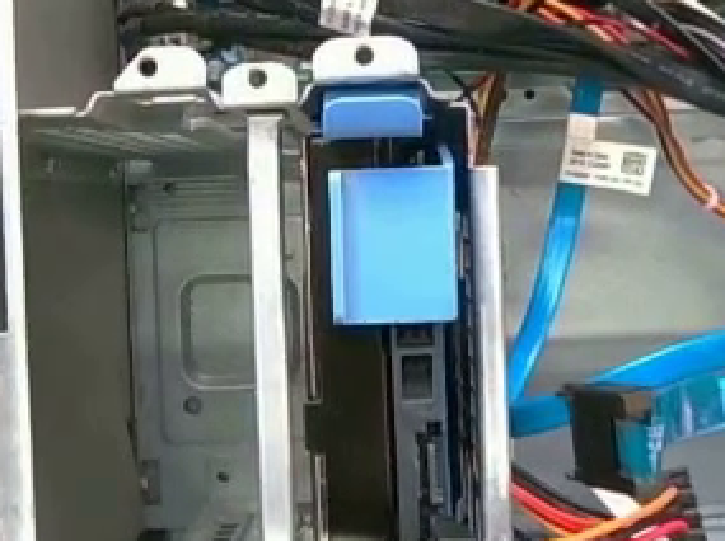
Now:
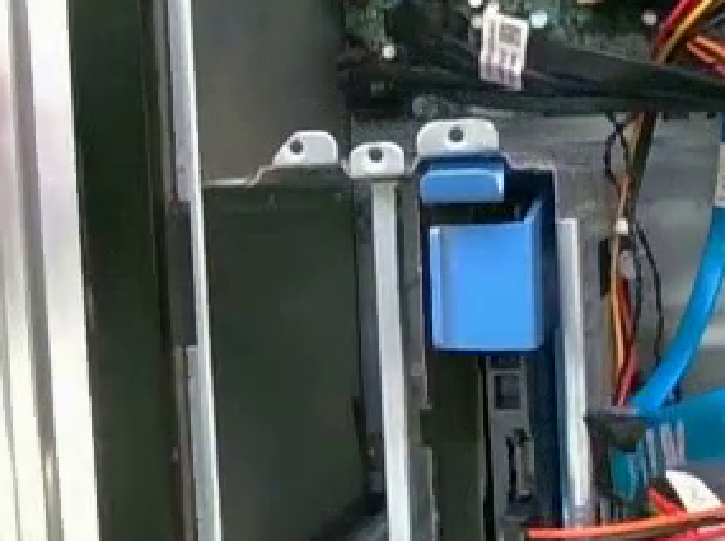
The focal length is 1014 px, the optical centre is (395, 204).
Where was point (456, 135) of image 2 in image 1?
[364, 56]
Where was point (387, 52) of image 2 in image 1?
[180, 2]
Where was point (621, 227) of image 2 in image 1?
hidden
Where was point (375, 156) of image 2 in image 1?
[256, 80]
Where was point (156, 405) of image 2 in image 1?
out of view
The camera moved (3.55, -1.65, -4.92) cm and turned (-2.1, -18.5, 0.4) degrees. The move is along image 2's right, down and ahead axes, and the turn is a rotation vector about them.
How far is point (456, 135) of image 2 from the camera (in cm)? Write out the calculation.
Same point in image 1: (364, 56)
Lens distortion: small
Corrected for the turn = (364, 56) rotated by (2.1, 18.5, -0.4) degrees = (700, 9)
Parallax in x = 700 - 456 = 244 px
Pixels from centre = 700 - 395 = 305 px
Depth = (focal length · move right - pixels from centre · move ahead) / parallax = (1014 · 3.55 - 305 · (-4.92)) / 244 = (3599.7 - (-1500.6)) / 244 = 5100.3 / 244 = 20.9 cm
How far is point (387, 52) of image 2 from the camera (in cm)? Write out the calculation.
Same point in image 1: (180, 2)
Lens distortion: small
Corrected for the turn = (180, 2) rotated by (2.1, 18.5, -0.4) degrees = (509, -33)
Parallax in x = 509 - 387 = 122 px
Pixels from centre = 509 - 395 = 114 px
Depth = (focal length · move right - pixels from centre · move ahead) / parallax = (1014 · 3.55 - 114 · (-4.92)) / 122 = (3599.7 - (-560.88)) / 122 = 4160.58 / 122 = 34.1 cm
